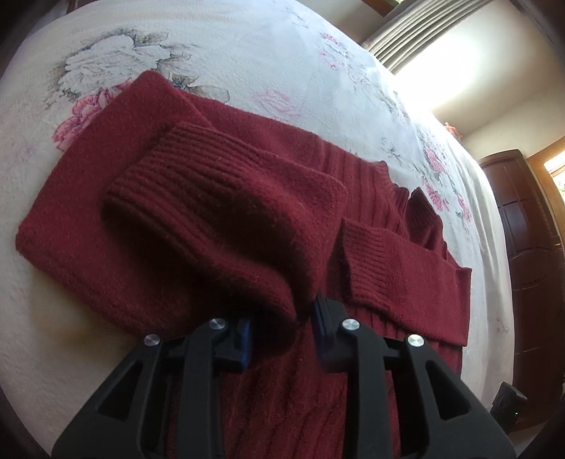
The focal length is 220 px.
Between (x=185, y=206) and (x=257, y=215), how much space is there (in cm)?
3.2

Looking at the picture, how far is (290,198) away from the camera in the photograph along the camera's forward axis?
0.110m

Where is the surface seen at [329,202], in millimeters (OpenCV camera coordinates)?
(27, -18, 124)

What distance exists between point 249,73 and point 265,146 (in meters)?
0.155

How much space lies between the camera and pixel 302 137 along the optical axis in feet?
0.700

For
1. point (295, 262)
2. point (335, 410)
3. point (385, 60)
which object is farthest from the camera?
point (385, 60)

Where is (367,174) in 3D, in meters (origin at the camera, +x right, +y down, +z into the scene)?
(0.105, -0.072, 0.252)

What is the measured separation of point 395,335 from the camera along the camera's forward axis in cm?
17.4

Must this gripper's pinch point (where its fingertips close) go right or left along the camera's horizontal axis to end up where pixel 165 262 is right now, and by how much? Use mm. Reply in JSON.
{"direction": "left", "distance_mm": 55}

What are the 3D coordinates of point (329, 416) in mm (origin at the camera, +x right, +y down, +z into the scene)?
(34, 137, 116)

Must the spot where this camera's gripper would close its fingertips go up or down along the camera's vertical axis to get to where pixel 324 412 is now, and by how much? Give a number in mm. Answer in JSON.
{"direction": "down", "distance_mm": 94}

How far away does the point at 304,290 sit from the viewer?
9.6 cm

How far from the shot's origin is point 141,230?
8.6cm

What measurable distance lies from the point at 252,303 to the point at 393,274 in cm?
16.3

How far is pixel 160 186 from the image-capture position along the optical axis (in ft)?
0.282

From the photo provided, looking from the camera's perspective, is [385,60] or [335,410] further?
[385,60]

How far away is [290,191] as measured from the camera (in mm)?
116

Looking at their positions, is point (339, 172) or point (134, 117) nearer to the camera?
point (134, 117)

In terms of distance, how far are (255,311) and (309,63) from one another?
1.589ft

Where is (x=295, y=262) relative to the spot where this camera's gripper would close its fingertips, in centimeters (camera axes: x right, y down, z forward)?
(0.5, -2.1, -3.6)

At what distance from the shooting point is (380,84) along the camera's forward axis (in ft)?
1.923

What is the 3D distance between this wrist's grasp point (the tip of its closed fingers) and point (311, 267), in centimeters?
4.1

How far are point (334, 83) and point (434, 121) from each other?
0.973m

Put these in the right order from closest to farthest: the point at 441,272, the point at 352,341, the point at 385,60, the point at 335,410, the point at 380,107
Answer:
the point at 352,341 < the point at 335,410 < the point at 441,272 < the point at 380,107 < the point at 385,60

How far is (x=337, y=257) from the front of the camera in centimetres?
16.8

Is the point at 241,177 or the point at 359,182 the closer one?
the point at 241,177

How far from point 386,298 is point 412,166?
39.1 centimetres
